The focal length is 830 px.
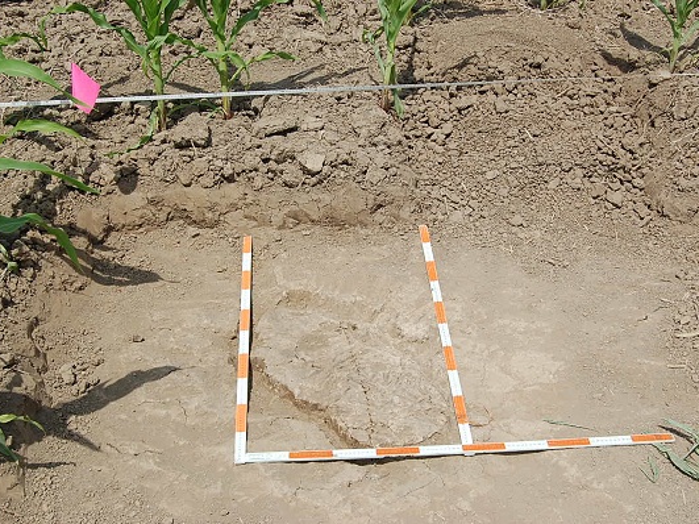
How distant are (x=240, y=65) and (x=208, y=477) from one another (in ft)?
7.24

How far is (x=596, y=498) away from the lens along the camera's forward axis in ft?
10.6

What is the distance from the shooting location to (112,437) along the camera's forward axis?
3.45m

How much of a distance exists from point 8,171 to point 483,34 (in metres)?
2.89

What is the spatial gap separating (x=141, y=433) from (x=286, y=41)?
2731 mm

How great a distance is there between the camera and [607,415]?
3.59m

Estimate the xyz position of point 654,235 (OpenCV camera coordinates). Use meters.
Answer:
(1.65, -0.15, 4.46)

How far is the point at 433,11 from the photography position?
563 cm

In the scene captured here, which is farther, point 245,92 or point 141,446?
point 245,92

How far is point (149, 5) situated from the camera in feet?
14.0

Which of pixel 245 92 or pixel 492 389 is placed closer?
pixel 492 389

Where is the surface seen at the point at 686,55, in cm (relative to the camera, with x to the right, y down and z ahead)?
(210, -128, 512)

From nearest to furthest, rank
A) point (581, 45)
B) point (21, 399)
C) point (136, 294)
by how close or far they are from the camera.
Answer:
point (21, 399)
point (136, 294)
point (581, 45)

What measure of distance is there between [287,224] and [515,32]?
1974 millimetres

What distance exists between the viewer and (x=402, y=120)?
4778 mm

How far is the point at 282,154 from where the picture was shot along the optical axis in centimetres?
443

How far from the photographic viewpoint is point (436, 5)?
225 inches

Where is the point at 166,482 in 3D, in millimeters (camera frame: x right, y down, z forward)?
(-721, 869, 3267)

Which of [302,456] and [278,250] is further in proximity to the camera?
[278,250]

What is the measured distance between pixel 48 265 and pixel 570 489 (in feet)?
8.42

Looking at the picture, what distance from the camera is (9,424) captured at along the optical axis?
3239mm

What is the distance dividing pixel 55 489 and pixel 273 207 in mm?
1843

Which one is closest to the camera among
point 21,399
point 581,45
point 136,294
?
point 21,399
